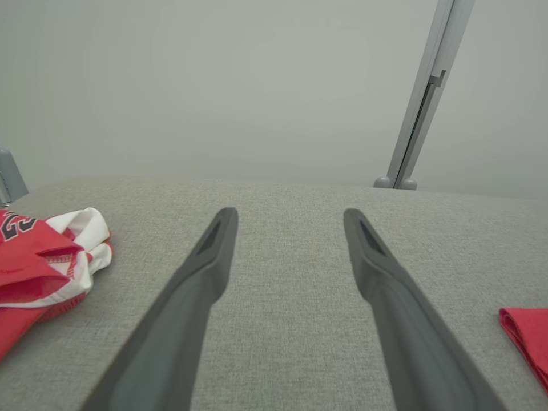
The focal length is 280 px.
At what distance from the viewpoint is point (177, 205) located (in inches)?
13.45

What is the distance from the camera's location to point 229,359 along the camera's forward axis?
0.188 metres

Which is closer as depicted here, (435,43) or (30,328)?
(30,328)

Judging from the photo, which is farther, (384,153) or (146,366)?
(384,153)

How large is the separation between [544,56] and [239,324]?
779 millimetres

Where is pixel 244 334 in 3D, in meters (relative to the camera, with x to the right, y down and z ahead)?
(-0.021, 0.091, 0.202)

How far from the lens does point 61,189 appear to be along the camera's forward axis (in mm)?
386

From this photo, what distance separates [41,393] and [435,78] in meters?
0.736

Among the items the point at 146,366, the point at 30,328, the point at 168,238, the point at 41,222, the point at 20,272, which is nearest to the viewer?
the point at 146,366

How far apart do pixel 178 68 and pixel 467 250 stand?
61.3 centimetres

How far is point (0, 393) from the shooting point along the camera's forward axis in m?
0.170

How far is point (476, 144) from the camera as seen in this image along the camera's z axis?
2.062ft

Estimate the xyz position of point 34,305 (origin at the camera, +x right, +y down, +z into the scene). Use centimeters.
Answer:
(-14.9, 6.2, 18.3)

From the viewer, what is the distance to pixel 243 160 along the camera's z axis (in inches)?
27.62

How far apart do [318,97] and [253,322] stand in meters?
0.522

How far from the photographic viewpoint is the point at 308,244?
0.919ft

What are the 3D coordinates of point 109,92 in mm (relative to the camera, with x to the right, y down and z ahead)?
(-361, -250, 634)

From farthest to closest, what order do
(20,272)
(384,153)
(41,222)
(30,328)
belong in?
(384,153) > (41,222) > (30,328) > (20,272)

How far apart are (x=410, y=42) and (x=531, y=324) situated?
0.545 m

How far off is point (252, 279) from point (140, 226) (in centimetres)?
14.2

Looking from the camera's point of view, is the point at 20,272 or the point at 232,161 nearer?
the point at 20,272

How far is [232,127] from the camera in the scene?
2.155ft

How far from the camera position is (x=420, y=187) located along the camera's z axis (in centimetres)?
70.8
